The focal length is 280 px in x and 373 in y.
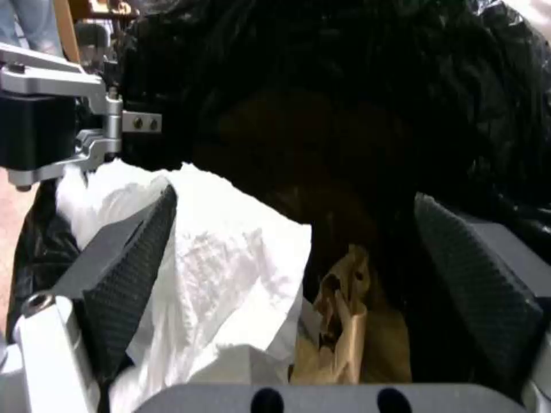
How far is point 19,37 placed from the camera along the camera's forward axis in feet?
5.315

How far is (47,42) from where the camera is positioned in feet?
5.502
